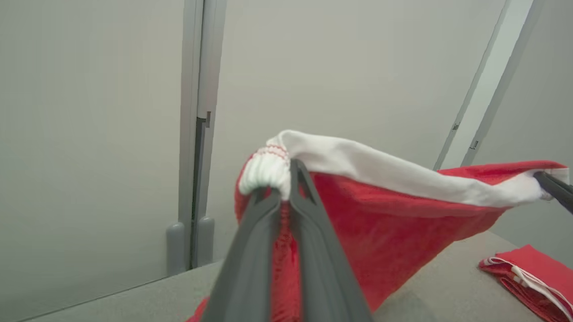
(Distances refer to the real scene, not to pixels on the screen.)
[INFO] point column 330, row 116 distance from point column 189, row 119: 371 mm
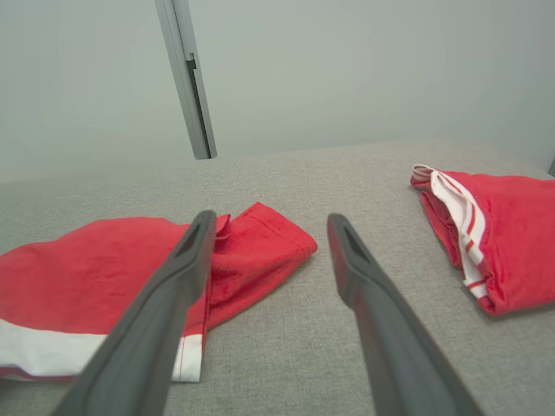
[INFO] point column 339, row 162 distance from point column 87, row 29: 648 mm
